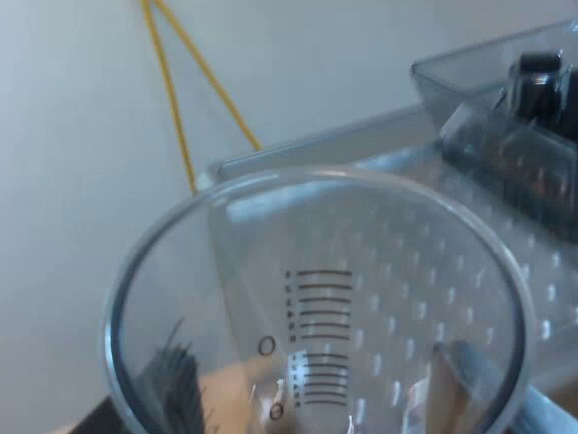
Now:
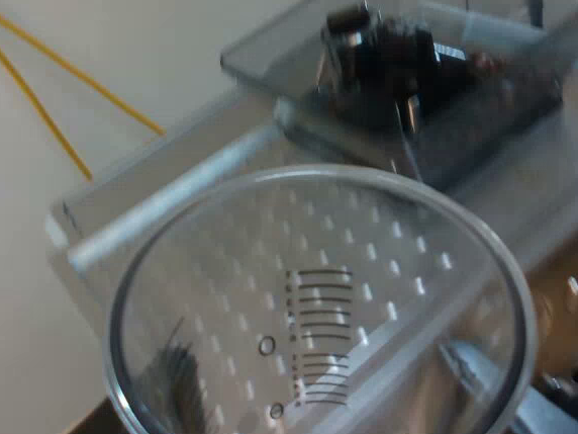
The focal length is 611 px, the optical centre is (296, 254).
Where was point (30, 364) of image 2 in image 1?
[76, 348]
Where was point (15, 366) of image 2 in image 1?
[62, 346]
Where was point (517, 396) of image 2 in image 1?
on the gripper
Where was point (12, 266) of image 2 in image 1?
[96, 250]
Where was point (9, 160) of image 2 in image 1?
[130, 152]
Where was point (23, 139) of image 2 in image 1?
[149, 137]
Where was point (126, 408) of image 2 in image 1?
on the gripper
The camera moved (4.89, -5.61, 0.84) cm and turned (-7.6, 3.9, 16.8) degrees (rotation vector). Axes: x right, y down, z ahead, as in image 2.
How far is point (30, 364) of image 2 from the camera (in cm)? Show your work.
In image 1: (76, 348)
Lens distortion: small
Without the rotation = (76, 348) rotated by (7.6, -3.9, -16.8) degrees = (58, 334)
Shift in y = 334 - 364 = -30 px
Pixels from centre = 334 - 254 = 80 px
Depth = (focal length * move down - pixels from centre * move ahead) / shift = (611 * (-5.61) - 80 * 0.84) / (-30) = (-3427.71 - 67.2) / (-30) = -3494.91 / (-30) = 116.5 cm
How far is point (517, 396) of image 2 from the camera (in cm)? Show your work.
In image 1: it moves with the camera, so can't triangulate
Estimated depth ≈ 9.1 cm
